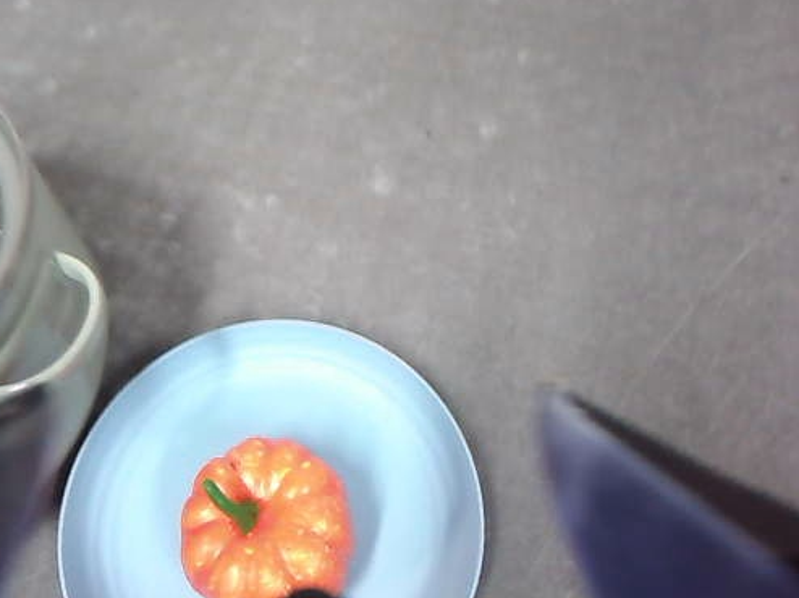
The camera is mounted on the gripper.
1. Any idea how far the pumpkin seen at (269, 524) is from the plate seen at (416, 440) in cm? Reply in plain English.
Around 10.2cm.
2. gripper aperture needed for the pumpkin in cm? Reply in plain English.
Probably around 7.5cm.
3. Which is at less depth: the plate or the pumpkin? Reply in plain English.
That's the pumpkin.
